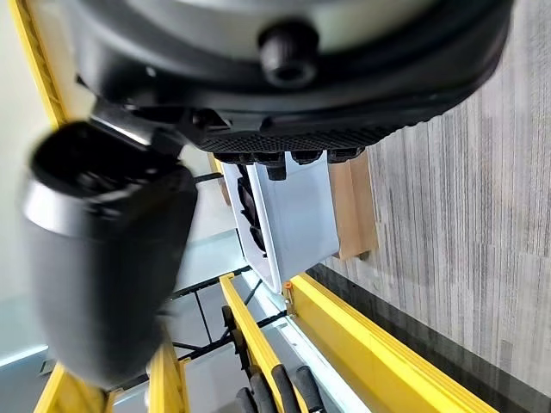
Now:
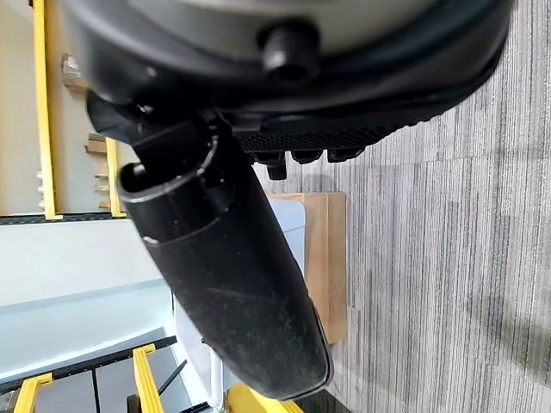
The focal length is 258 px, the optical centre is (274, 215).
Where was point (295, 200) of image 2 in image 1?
hidden
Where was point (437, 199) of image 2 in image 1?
hidden
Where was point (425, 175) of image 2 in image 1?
hidden
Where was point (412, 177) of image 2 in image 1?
hidden
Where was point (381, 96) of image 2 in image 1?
on the gripper
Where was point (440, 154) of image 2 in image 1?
hidden
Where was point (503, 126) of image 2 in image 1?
hidden
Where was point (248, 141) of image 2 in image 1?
on the gripper
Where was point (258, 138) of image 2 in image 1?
on the gripper
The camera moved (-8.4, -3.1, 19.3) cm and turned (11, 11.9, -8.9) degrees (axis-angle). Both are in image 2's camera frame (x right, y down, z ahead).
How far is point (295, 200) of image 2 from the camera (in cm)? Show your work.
Match in image 1: hidden, so can't triangulate
Depth by eye ≈ 75.0 cm
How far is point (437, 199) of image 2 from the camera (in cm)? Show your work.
Match in image 1: hidden, so can't triangulate
Depth by eye ≈ 61.4 cm
